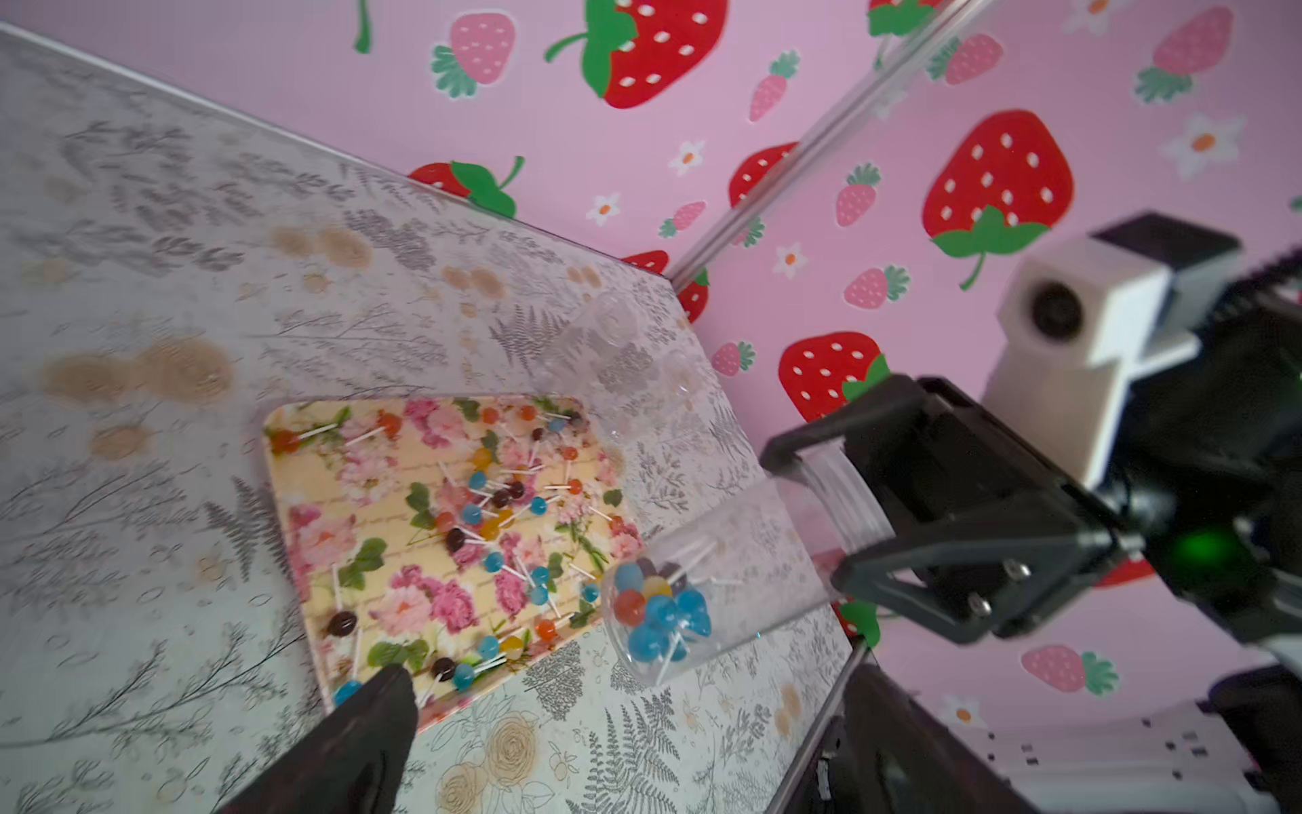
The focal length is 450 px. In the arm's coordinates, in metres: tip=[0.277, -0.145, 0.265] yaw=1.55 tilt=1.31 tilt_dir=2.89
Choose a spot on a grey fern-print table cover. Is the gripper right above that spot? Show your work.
Grey fern-print table cover: pixel (232, 275)
Where the gripper would land: (320, 799)
Gap right in the picture ≈ -0.180 m
Gap up in the picture ≈ 0.272 m
Picture right, in the arm's axes = (cos(yaw), sin(yaw)) = (cos(1.55), sin(1.55)) = (0.021, 1.000)
Picture up, in the arm's axes = (-sin(yaw), cos(yaw)) = (-1.000, 0.021)
Move = gap right * picture right + gap up * picture up = -0.180 * (0.021, 1.000) + 0.272 * (-1.000, 0.021) = (-0.276, -0.174) m
Goal = tip + move = (0.277, -0.145) + (-0.276, -0.174) = (0.001, -0.319) m
Length of the move = sqrt((-0.276)^2 + (-0.174)^2) = 0.326 m
Lined up (within 0.02 m)? 0.326 >= 0.02, so no
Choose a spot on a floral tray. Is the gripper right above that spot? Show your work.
Floral tray: pixel (363, 462)
Where the gripper would land: (320, 799)
Gap right in the picture ≈ -0.051 m, ignoring height (the point only appears right of the landing spot because of the viewpoint)
Gap up in the picture ≈ 0.178 m
Picture right, in the arm's axes = (cos(yaw), sin(yaw)) = (cos(1.55), sin(1.55)) = (0.021, 1.000)
Picture up, in the arm's axes = (-sin(yaw), cos(yaw)) = (-1.000, 0.021)
Move = gap right * picture right + gap up * picture up = -0.051 * (0.021, 1.000) + 0.178 * (-1.000, 0.021) = (-0.179, -0.047) m
Goal = tip + move = (0.277, -0.145) + (-0.179, -0.047) = (0.098, -0.192) m
Length of the move = sqrt((-0.179)^2 + (-0.047)^2) = 0.185 m
Lined up (within 0.02 m)? 0.185 >= 0.02, so no
